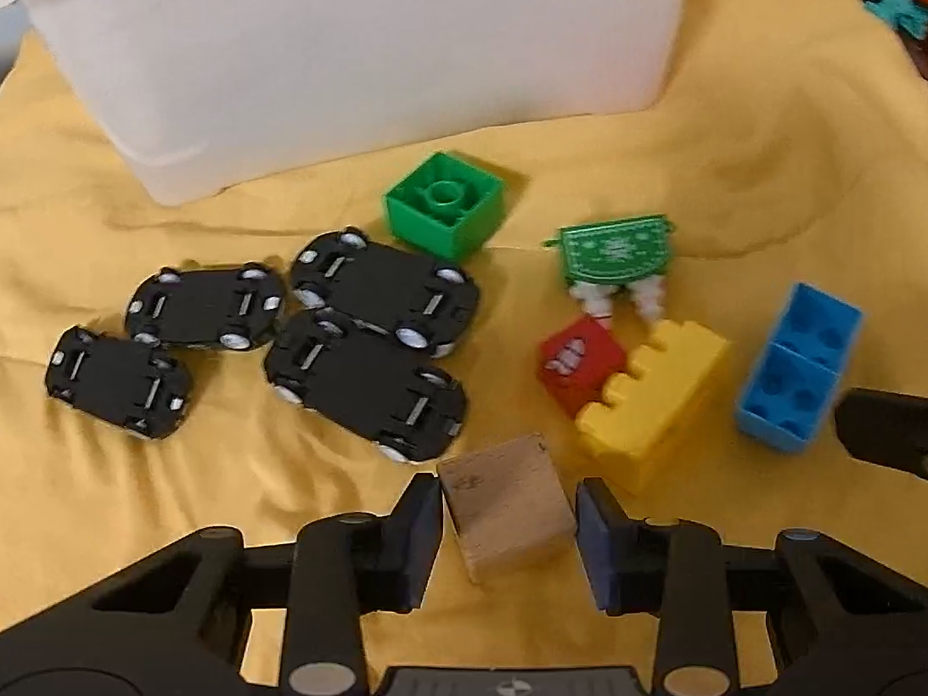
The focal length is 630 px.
- Give me the range from the camera to the dark green box. In inches, please. Roughly is fine. Tell me briefly.
- Estimated at 8 in.
- narrower than 3 in, the dark green box?
- Yep
- Which would the camera see as farther away: the small toy car @ <373, 388> or the yellow blanket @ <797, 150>? Tell me briefly.
- The yellow blanket, I'd say.
- From this photo, how wide is the wooden block @ <505, 498>? In inches, please. Roughly is fine. Tell me briefly.
- Around 1 in across.
- Give me the range from the camera to the wooden block @ <505, 498>. In inches, please. Roughly is fine. Tell me briefly.
- Around 6 in.
- With the gripper opened to 0.56 in, will the small toy car @ <373, 388> fit between the fingers?
- Nope
